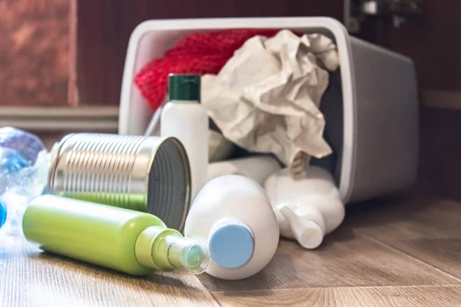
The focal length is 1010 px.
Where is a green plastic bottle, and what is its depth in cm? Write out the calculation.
Position in the image: (110, 236)
Endpoints: (24, 216), (208, 259)
Apparent size = √((208 − 24)² + (259 − 216)²) = 189 px
True size ≈ 16.1 cm
Distance = focal length × true size ÷ apparent size = 1010 × 16.1 ÷ 189 = 86.0 cm
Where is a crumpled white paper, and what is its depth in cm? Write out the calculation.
Position in the image: (273, 96)
Endpoints: (244, 148), (309, 34)
Apparent size = √((309 − 244)² + (148 − 34)²) = 131 px
True size ≈ 14.6 cm
Distance = focal length × true size ÷ apparent size = 1010 × 14.6 ÷ 131 = 112.6 cm
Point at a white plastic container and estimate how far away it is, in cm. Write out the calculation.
Position in the image: (346, 104)
Endpoints: (130, 40), (416, 132)
Apparent size = √((416 − 130)² + (132 − 40)²) = 300 px
True size ≈ 35.4 cm
Distance = focal length × true size ÷ apparent size = 1010 × 35.4 ÷ 300 = 119.2 cm
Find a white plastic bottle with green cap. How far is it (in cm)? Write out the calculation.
Position in the image: (187, 124)
Endpoints: (178, 75), (192, 199)
Apparent size = √((192 − 178)² + (199 − 75)²) = 125 px
True size ≈ 13.0 cm
Distance = focal length × true size ÷ apparent size = 1010 × 13.0 ÷ 125 = 105.0 cm
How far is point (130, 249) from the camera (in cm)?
84.3
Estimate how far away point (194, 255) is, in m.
0.812
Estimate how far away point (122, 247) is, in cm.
84.1
